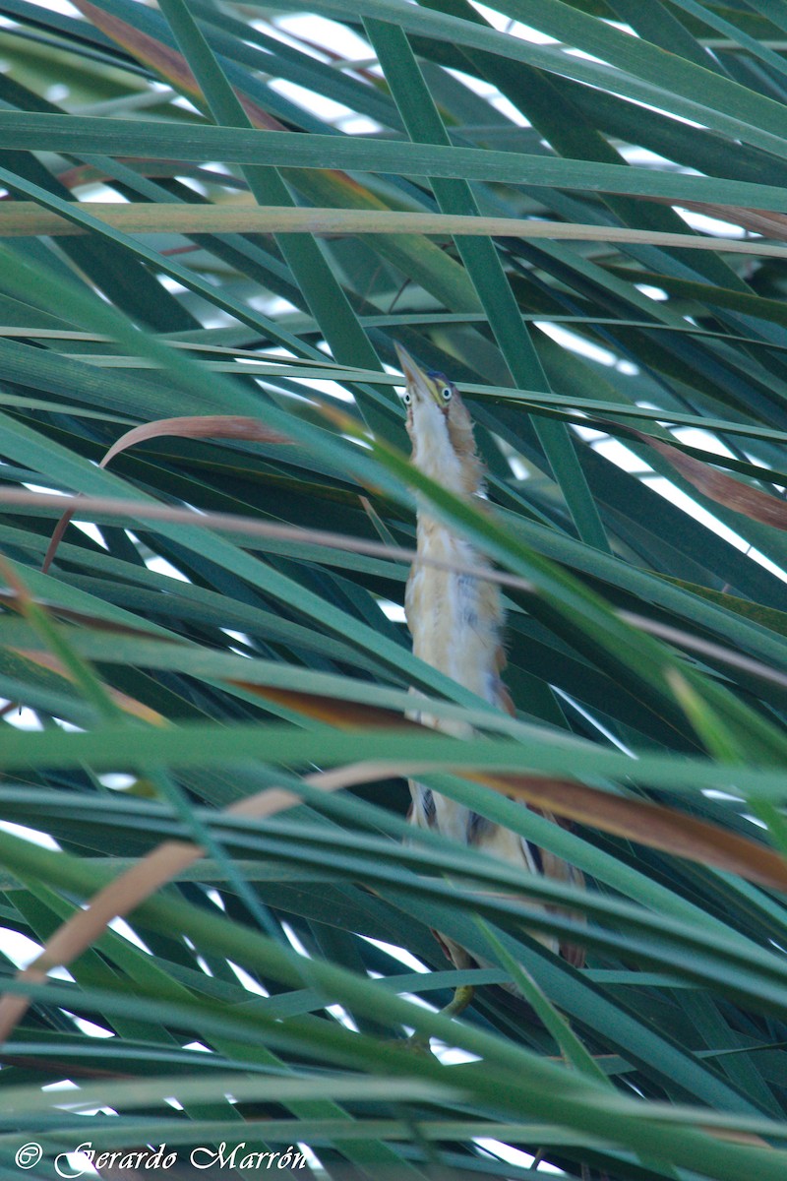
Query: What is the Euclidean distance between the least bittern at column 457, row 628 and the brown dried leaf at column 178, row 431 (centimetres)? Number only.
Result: 18.8
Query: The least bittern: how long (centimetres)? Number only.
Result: 30.0
